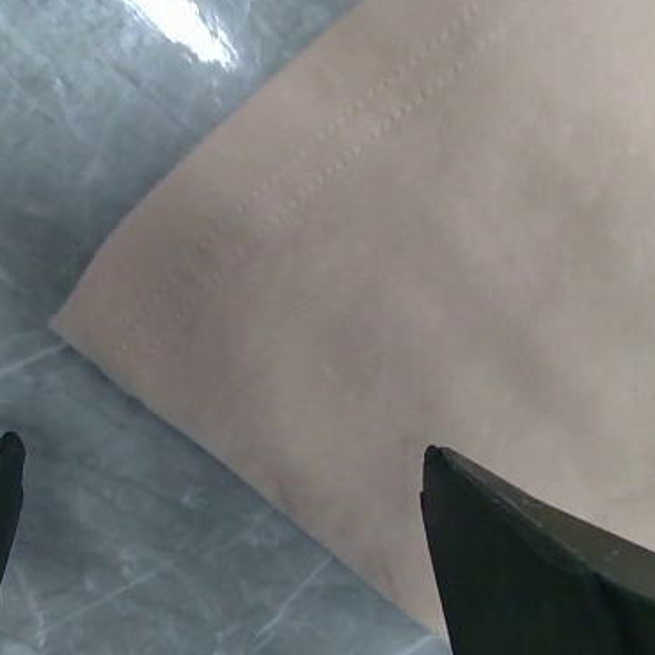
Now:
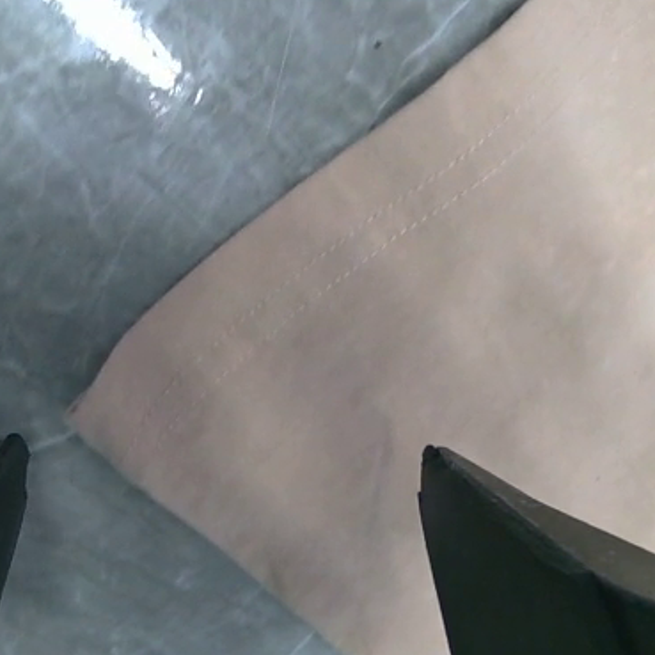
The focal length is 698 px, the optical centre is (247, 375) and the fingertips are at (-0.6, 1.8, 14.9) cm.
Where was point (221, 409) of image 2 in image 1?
[214, 314]
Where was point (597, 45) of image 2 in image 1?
out of view
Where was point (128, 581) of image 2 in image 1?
[134, 498]
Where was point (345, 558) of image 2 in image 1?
[357, 476]
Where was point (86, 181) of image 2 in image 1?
[60, 78]
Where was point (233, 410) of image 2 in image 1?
[227, 316]
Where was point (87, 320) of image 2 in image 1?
[72, 225]
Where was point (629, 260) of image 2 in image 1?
out of view
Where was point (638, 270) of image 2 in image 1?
out of view
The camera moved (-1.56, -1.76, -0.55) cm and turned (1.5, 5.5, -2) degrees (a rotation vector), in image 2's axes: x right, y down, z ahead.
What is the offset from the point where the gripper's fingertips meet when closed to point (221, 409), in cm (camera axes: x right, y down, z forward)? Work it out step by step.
Same point in image 1: (214, 314)
Lens distortion: small
Corrected for the turn = (214, 314) rotated by (-1.5, -5.5, 2) degrees = (148, 330)
Shift in y = 330 - 409 = -79 px
Pixels from centre = 330 - 375 = -45 px
Depth = (focal length * move down - pixels from centre * move ahead) / shift = (698 * (-1.76) - (-45) * (-0.55)) / (-79) = (-1228.48 - 24.75) / (-79) = -1253.23 / (-79) = 15.9 cm
Right of the camera = (x - centre x) * depth / focal length = (221 - 247) * 15.9 / 698 = -0.6 cm
Down from the camera = (y - centre y) * depth / focal length = (409 - 375) * 15.9 / 698 = 0.8 cm
From the fingertips = (right, down, depth) - fingertips = (-0.6, 0.8, 15.9) - (-0.6, 1.8, 14.9) = (0.0, -1.0, 1.0) cm
Would the fingertips close on that exact spot? maybe
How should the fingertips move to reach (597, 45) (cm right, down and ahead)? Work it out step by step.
Same point in image 1: out of view, so can't triangulate
Depth ≈ 15.2 cm
Right of the camera = (x - centre x) * depth / focal length = (597 - 247) * 15.2 / 698 = 7.6 cm
Down from the camera = (y - centre y) * depth / focal length = (45 - 375) * 15.2 / 698 = -7.2 cm
From the fingertips = (right, down, depth) - fingertips = (7.6, -7.2, 15.2) - (-0.6, 1.8, 14.9) = (8.2, -9.0, 0.3) cm
Would the fingertips close on that exact spot? no
